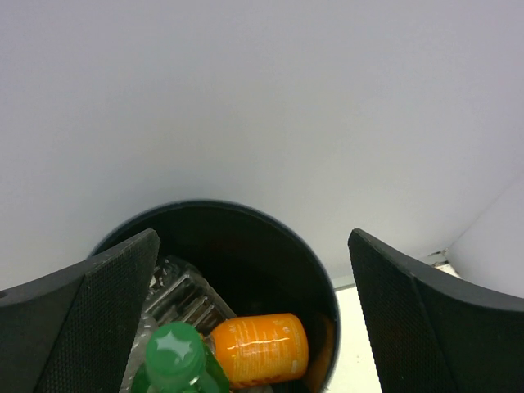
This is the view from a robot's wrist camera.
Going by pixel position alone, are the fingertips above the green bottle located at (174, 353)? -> yep
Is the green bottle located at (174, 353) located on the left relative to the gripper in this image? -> yep
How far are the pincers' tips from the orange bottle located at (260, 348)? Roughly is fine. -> 16 cm
